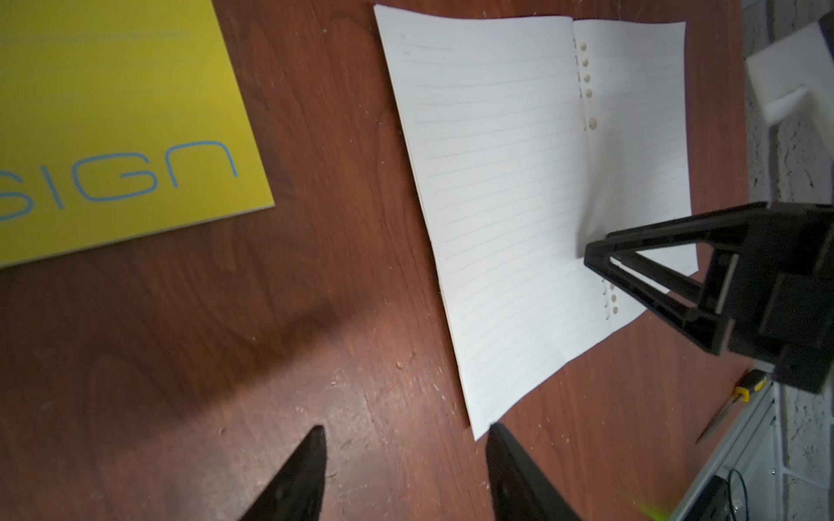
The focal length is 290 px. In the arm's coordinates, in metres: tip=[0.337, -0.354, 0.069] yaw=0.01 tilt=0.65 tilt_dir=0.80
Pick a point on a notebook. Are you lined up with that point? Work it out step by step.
Notebook: at (505, 179)
Where the gripper would land if lowered vertically: (362, 375)
Error right in the image ≈ 0.088 m
Error up in the image ≈ 0.096 m
Image right, in the arm's axes = (cos(yaw), sin(yaw)) = (cos(0.01), sin(0.01)) = (1.000, 0.010)
Image up, in the arm's axes = (-sin(yaw), cos(yaw)) = (-0.010, 1.000)
Move = error right * image right + error up * image up = 0.088 * (1.000, 0.010) + 0.096 * (-0.010, 1.000) = (0.087, 0.097) m
Target = tip + move = (0.337, -0.354) + (0.087, 0.097) = (0.424, -0.257) m
Distance to move = sqrt(0.087^2 + 0.097^2) = 0.130 m
Lined up (within 0.02 m)? 0.130 >= 0.02, so no
